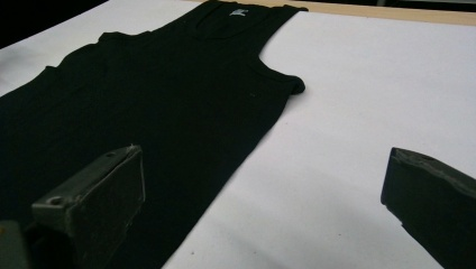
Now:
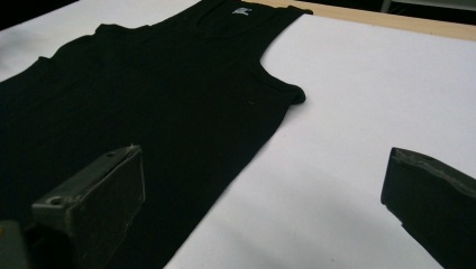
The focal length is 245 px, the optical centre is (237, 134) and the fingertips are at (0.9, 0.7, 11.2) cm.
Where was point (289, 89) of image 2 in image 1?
[288, 79]
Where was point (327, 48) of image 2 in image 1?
[323, 41]
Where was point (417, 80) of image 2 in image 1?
[413, 64]
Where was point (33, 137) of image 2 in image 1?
[42, 140]
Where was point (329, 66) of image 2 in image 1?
[326, 57]
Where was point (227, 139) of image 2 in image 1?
[229, 131]
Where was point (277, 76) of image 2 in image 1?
[276, 69]
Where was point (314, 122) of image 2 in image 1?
[315, 110]
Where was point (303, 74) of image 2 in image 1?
[302, 66]
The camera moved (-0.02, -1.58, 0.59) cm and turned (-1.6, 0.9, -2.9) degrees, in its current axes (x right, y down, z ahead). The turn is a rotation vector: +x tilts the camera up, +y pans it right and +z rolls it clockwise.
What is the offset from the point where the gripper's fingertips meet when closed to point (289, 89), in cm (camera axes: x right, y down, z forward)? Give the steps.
In image 1: (288, 79)
Lens distortion: small
Without the rotation = (288, 79) rotated by (1.6, -0.9, 2.9) degrees = (287, 75)
Disparity in y = 75 - 89 = -14 px
Pixels from centre = 75 - 134 = -59 px
Depth = (focal length * move down - pixels from centre * move ahead) / disparity = (245 * (-1.58) - (-59) * 0.59) / (-14) = (-387.1 - (-34.81)) / (-14) = -352.29 / (-14) = 25.2 cm
Right of the camera = (x - centre x) * depth / focal length = (289 - 237) * 25.2 / 245 = 5.3 cm
Down from the camera = (y - centre y) * depth / focal length = (89 - 134) * 25.2 / 245 = -4.6 cm
From the fingertips = (right, down, depth) - fingertips = (5.3, -4.6, 25.2) - (0.9, 0.7, 11.2) = (4.4, -5.3, 14.0) cm
Is that point where the fingertips would close? no
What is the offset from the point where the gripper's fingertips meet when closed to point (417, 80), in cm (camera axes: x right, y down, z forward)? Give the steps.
In image 1: (413, 64)
Lens distortion: small
Without the rotation = (413, 64) rotated by (1.6, -0.9, 2.9) degrees = (412, 66)
Disparity in y = 66 - 80 = -14 px
Pixels from centre = 66 - 134 = -68 px
Depth = (focal length * move down - pixels from centre * move ahead) / disparity = (245 * (-1.58) - (-68) * 0.59) / (-14) = (-387.1 - (-40.12)) / (-14) = -346.98 / (-14) = 24.8 cm
Right of the camera ≈ 18.4 cm
Down from the camera ≈ -5.6 cm
From the fingertips = (right, down, depth) - fingertips = (18.4, -5.6, 24.8) - (0.9, 0.7, 11.2) = (17.5, -6.3, 13.6) cm
Is that point where the fingertips would close? no
